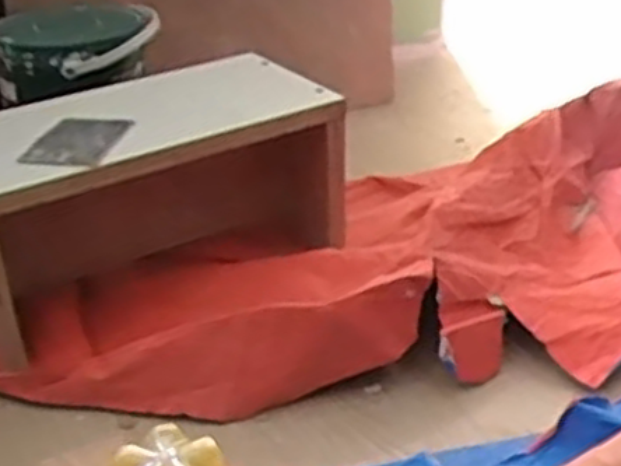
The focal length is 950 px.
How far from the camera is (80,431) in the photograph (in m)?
0.764

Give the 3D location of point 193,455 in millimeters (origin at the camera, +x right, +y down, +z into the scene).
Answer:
(-51, 98, 420)

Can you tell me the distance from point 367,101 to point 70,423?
31.89 inches

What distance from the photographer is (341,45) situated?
1.389 m

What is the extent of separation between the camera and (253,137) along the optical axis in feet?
2.867

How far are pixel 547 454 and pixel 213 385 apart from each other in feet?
0.869

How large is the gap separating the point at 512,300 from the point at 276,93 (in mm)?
341

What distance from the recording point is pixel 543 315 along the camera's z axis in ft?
2.724

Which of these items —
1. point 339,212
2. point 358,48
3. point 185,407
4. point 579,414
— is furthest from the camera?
point 358,48

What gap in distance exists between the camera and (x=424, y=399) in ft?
2.622

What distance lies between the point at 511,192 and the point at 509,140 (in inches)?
3.02

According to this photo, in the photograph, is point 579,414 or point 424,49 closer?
point 579,414

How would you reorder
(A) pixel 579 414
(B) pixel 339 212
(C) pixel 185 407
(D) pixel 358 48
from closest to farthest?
(A) pixel 579 414 → (C) pixel 185 407 → (B) pixel 339 212 → (D) pixel 358 48

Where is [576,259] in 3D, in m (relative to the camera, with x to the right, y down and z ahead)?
(0.262, 0.026, 0.931)

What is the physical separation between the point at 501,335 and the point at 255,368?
0.220m

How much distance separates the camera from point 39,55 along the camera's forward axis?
3.353 ft

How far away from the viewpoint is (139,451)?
16.46 inches

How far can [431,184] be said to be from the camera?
43.47 inches

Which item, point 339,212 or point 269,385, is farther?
point 339,212

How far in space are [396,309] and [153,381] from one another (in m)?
0.208

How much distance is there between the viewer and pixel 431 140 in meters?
1.250

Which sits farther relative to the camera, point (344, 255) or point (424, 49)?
point (424, 49)

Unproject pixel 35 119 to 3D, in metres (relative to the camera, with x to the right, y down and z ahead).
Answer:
(-0.262, -0.108, 0.904)
